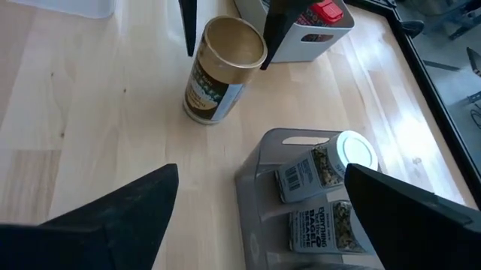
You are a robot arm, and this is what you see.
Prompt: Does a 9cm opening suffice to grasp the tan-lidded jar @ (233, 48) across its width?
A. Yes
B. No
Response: A.

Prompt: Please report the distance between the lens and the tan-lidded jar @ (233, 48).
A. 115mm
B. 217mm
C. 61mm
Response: B.

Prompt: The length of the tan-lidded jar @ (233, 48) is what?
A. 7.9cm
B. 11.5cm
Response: B.

